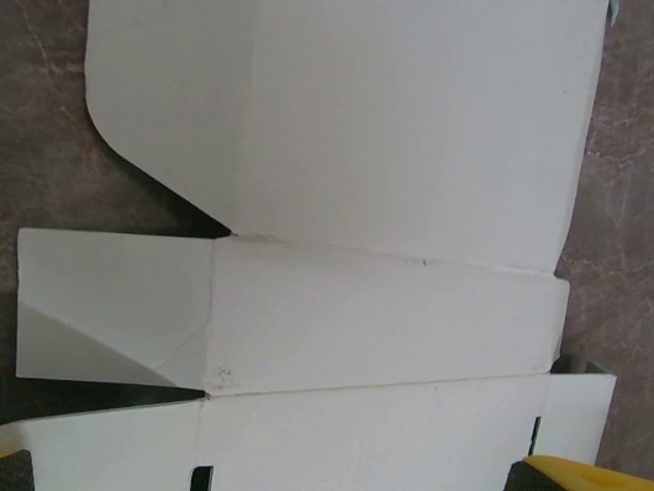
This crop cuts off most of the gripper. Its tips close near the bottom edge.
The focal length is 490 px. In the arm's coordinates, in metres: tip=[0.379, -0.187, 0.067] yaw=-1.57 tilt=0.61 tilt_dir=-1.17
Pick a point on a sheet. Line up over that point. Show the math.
Sheet: pixel (395, 149)
Going straight down, the gripper lands at: (193, 406)
Gap right in the picture ≈ 0.075 m
Gap up in the picture ≈ 0.065 m
Picture right, in the arm's axes = (cos(yaw), sin(yaw)) = (cos(-1.57), sin(-1.57)) = (0.001, -1.000)
Picture up, in the arm's axes = (-sin(yaw), cos(yaw)) = (1.000, 0.001)
Move = gap right × picture right + gap up × picture up = 0.075 × (0.001, -1.000) + 0.065 × (1.000, 0.001) = (0.065, -0.075) m
Target = tip + move = (0.379, -0.187) + (0.065, -0.075) = (0.444, -0.262) m
Distance to move = √(0.065² + (-0.075)²) = 0.099 m
Lined up before moving (within 0.02 m)? 0.099 ≥ 0.02, so no
